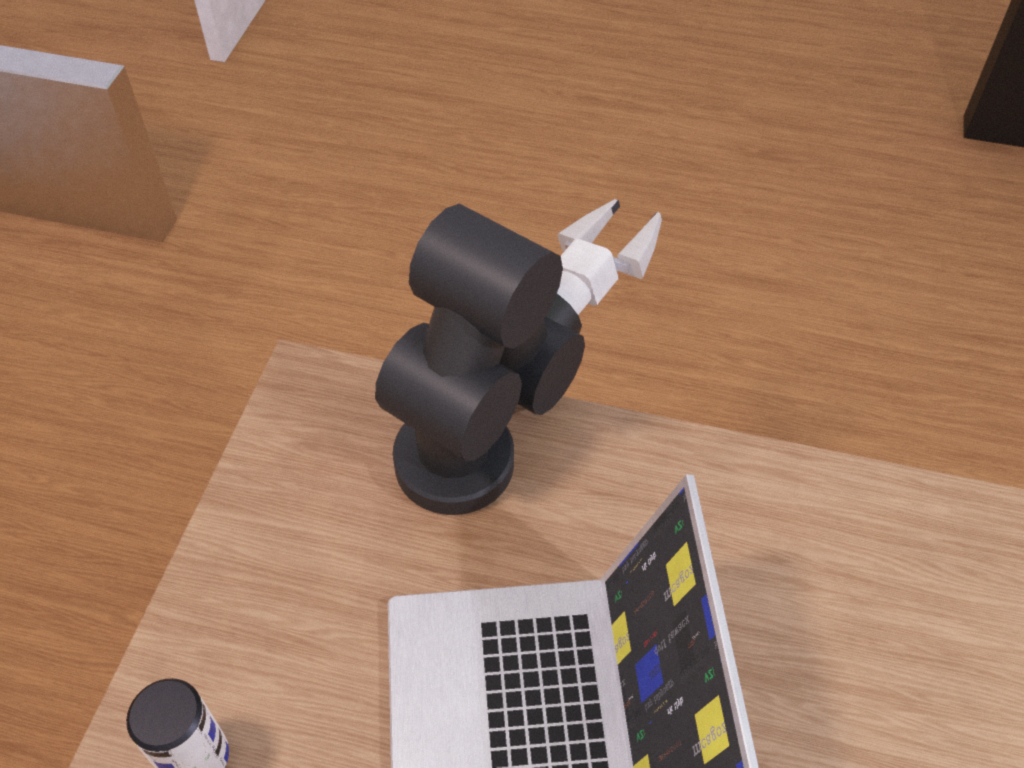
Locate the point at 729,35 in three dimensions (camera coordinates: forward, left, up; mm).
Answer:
(2752, -549, 880)

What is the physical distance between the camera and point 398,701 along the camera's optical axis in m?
1.08

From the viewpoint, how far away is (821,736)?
1.07 meters

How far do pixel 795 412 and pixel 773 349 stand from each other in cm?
15.3

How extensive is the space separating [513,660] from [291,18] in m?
2.17

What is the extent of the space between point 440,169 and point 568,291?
1265 millimetres

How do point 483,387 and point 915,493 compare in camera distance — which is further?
point 915,493

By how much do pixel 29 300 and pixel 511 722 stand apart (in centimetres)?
159.9

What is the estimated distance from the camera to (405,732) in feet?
3.47

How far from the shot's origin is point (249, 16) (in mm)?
2768

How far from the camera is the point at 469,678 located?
1092 mm

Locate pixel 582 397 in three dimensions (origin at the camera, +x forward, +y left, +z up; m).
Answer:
(2.071, -0.134, -0.026)

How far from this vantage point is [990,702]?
42.84 inches

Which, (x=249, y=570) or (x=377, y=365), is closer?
(x=249, y=570)

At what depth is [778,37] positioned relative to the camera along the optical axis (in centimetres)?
274.6

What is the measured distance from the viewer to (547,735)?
1.06 metres

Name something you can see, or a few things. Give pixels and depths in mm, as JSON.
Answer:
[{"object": "can", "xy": [176, 727], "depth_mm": 951}]

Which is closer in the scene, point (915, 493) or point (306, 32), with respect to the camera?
point (915, 493)
